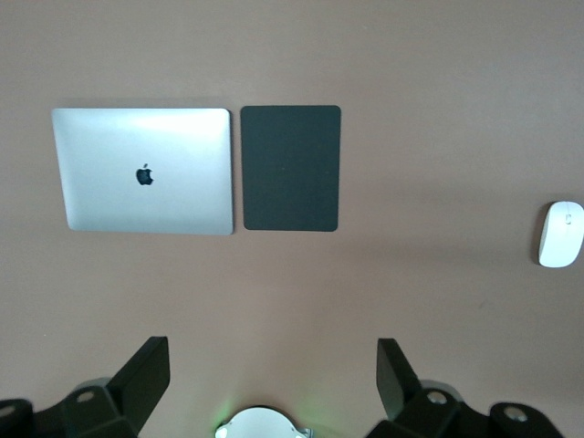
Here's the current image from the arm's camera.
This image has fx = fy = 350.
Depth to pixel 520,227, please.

Looks like 592 mm.

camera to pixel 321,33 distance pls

About 540 mm.

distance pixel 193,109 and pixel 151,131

Roughly 83 mm in a straight line.

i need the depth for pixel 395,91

Looks like 553 mm.

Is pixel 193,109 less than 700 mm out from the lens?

Yes.

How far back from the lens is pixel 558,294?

About 614 mm.

